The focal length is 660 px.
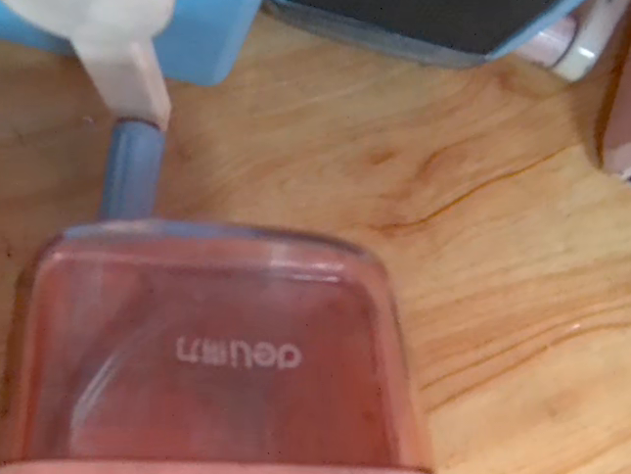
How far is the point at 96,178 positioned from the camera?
0.453 feet

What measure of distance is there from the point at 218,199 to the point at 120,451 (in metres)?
0.086

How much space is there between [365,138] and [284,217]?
2.6 centimetres

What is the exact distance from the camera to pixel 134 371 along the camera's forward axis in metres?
0.069

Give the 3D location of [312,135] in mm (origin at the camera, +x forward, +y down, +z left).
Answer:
(156, -20, 2)

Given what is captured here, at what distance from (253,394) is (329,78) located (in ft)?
0.331

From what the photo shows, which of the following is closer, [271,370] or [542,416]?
[271,370]

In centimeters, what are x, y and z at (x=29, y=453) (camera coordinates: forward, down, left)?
(6.3, 2.1, 3.0)

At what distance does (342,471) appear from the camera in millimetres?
70

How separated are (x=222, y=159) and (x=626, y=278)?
0.100 m

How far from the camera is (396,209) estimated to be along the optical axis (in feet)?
0.523

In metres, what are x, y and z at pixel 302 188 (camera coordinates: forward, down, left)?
(0.153, -0.009, 0.004)

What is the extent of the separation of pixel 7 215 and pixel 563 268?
12.7 cm

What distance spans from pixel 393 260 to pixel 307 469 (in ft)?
0.298

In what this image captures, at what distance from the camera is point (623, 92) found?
17.3cm

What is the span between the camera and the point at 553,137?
175mm

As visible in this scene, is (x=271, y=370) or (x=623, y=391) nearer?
(x=271, y=370)

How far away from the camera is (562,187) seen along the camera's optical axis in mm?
173

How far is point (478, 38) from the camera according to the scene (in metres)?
0.145

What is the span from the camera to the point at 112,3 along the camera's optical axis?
0.288ft

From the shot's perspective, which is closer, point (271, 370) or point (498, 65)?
point (271, 370)
